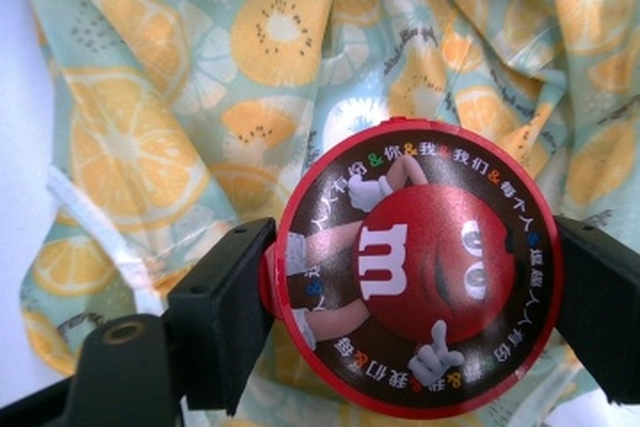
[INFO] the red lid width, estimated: 6.3 cm.
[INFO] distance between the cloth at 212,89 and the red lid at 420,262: 12.2 cm.
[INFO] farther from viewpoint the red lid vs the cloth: The cloth.
